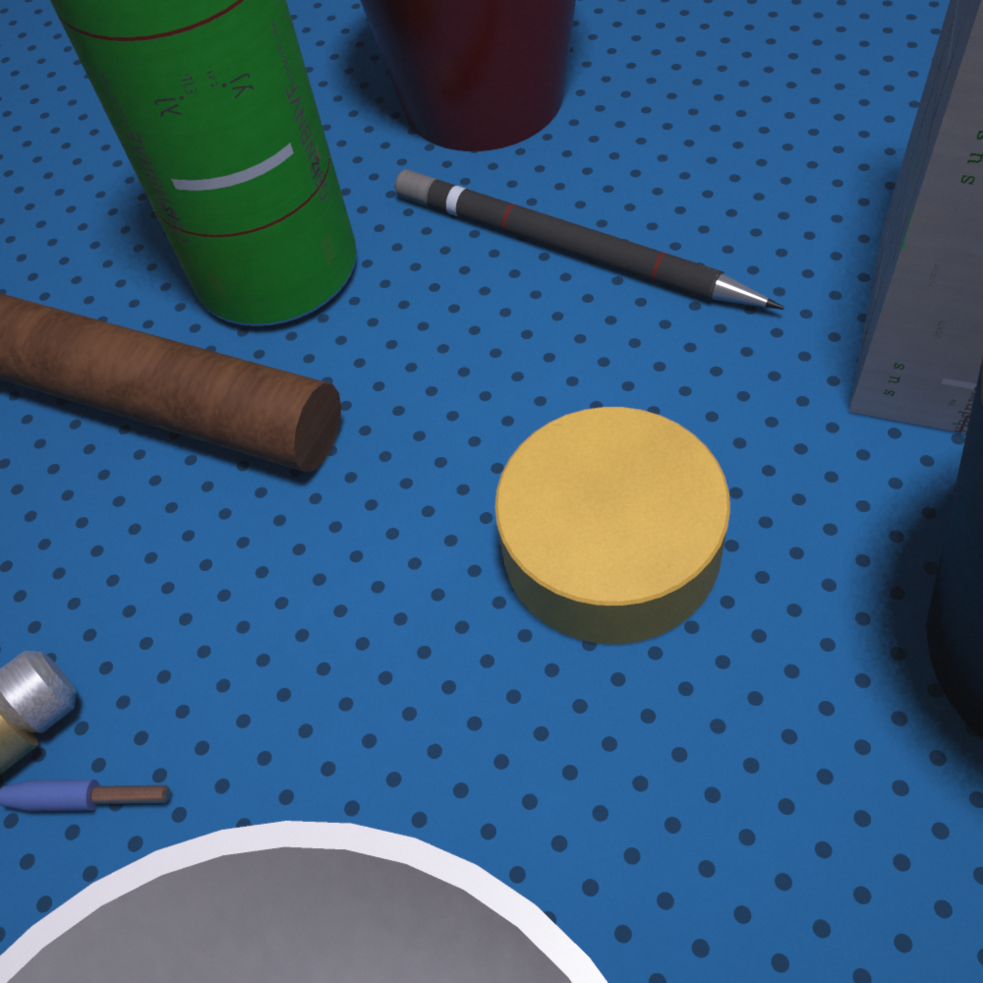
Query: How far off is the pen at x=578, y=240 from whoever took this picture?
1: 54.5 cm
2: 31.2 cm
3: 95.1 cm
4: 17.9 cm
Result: 2
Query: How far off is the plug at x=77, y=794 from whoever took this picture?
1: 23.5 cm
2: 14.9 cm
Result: 1
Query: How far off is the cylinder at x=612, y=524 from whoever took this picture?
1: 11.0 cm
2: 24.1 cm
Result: 2
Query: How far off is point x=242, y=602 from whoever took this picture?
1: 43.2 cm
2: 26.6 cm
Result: 2
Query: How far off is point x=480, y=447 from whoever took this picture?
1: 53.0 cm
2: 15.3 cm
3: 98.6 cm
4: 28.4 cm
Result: 4
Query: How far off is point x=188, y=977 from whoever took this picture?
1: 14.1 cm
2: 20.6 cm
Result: 1
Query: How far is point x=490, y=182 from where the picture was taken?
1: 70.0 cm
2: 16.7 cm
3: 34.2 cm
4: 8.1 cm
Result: 3
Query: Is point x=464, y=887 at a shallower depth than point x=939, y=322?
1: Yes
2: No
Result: 1
